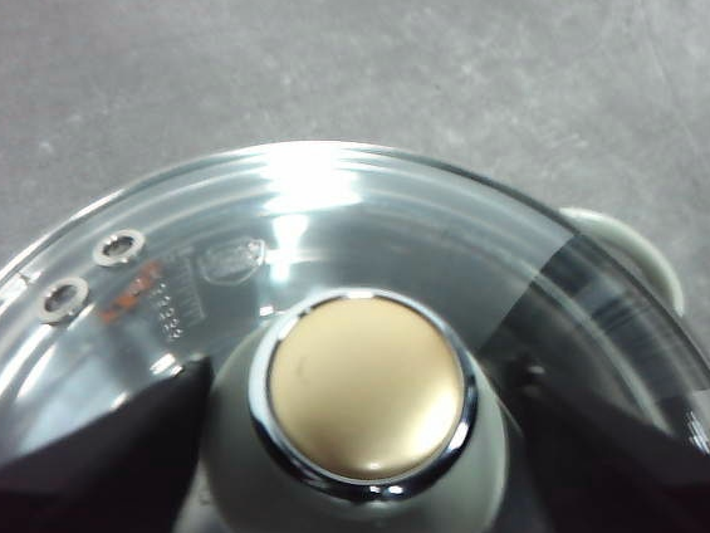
### Am I right that the spot at (192, 150) is closer to the camera than the lid at (326, 225), or not?
Nope.

### I want to know how far the spot at (682, 480) is from the camera. In centimeters, please.
7.7 centimetres.

### Of the spot at (396, 165) and the spot at (307, 412), which has the smaller depth?
The spot at (307, 412).

### Find the distance between the lid at (326, 225) and the spot at (544, 431). In centimeters, please.
12.4 centimetres.

### Depth of the spot at (143, 396) from the viewer? In centimeters, please.
11.0 centimetres.

